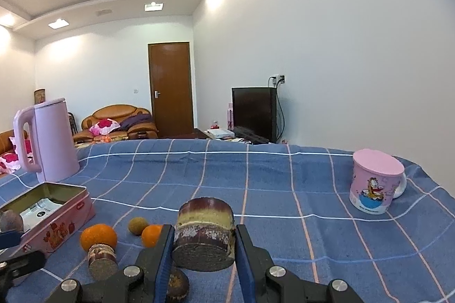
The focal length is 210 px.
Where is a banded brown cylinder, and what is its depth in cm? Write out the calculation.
Pixel: (204, 231)
Edge pixels: (175, 233), (234, 235)
Apparent size = sqrt((234 - 175)^2 + (235 - 233)^2) = 59 px
Real size ≈ 3.0 cm
Distance from the camera = focal length * real size / apparent size = 210 * 3.0 / 59 = 10.7 cm
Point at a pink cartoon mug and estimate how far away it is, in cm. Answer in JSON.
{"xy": [375, 184], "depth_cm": 24.9}
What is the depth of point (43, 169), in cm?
44.5
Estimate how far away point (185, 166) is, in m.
0.449
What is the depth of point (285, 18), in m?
1.233
